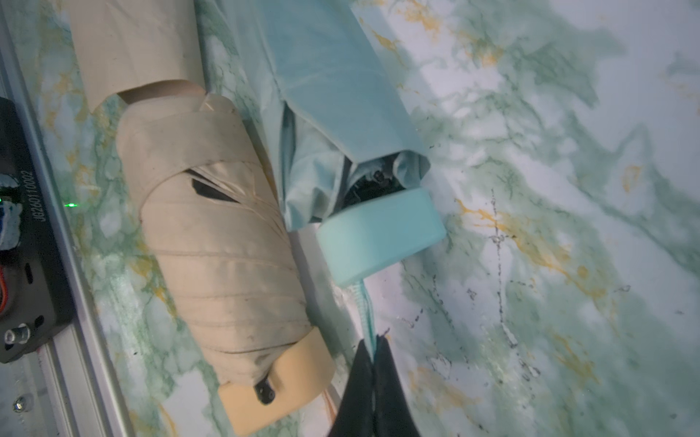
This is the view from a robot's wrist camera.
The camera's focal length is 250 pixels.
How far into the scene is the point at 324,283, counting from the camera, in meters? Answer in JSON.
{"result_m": 0.137}

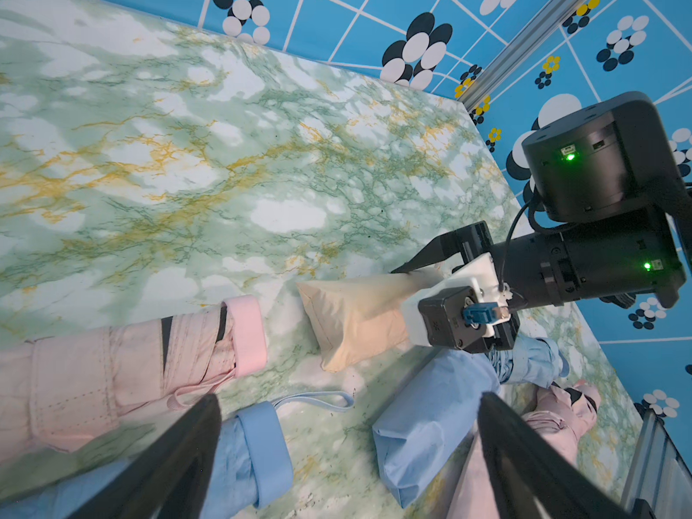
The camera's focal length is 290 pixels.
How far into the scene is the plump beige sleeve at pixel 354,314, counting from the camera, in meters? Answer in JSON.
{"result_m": 0.247}

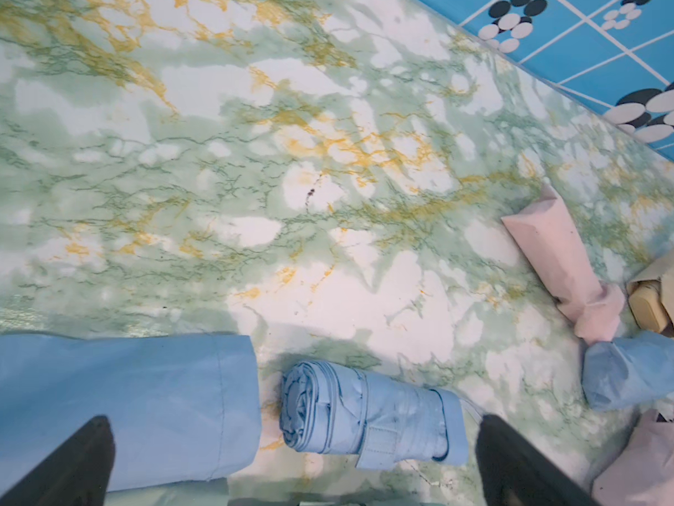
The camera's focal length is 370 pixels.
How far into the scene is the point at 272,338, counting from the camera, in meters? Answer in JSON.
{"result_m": 0.289}

